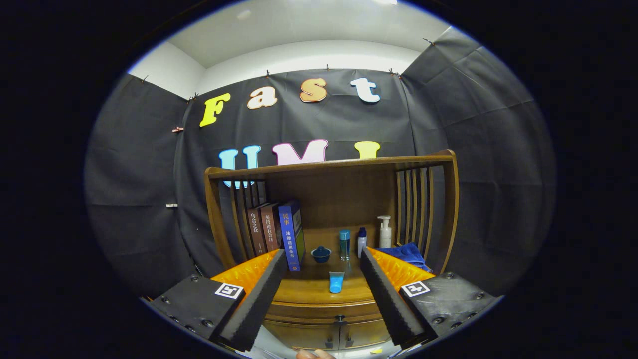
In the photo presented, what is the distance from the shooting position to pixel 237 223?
1.298 ft

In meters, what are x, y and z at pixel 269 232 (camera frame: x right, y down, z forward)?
(-0.164, 0.162, 0.467)

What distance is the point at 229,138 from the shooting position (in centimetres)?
92.4

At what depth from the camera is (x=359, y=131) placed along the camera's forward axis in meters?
0.947

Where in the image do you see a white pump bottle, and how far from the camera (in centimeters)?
[385, 232], 55.9 centimeters

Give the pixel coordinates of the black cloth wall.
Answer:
[135,189]

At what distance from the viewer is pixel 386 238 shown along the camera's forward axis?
55.7 cm

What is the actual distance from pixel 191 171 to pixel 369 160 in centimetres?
119.9

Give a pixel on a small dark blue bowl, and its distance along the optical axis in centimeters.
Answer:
(321, 255), 54.0 centimeters

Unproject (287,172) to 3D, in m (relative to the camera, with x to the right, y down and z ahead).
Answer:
(-0.073, -0.032, 0.334)

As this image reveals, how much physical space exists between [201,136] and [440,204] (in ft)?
5.640

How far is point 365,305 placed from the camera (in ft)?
0.943

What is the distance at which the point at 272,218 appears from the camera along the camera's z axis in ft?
1.535

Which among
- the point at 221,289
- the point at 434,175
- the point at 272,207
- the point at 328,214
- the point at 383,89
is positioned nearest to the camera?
the point at 221,289

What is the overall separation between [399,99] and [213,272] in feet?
7.101

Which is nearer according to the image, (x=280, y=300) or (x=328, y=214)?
(x=280, y=300)

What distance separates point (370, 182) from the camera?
0.645m

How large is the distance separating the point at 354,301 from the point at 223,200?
37.33 inches

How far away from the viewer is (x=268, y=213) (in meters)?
0.466

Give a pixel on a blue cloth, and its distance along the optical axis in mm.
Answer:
(406, 253), 411 mm

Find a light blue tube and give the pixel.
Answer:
[336, 281]

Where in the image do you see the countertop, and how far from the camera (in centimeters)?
(309, 289), 37.4 centimeters

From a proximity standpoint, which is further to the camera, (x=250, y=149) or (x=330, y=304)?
(x=250, y=149)
